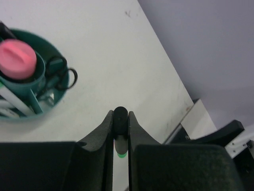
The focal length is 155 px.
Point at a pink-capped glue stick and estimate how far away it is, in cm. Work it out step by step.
Pixel: (16, 59)
Endpoints: (18, 39), (18, 79)
Apparent size = 79 - 39 = 40 px
True size ≈ 5.2 cm
Distance = focal length × true size / apparent size = 155 × 5.2 / 40 = 20.1 cm
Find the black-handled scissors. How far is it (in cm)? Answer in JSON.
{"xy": [66, 74], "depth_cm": 27.8}
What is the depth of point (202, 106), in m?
0.679
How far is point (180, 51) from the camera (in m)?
0.644
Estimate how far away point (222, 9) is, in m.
0.497
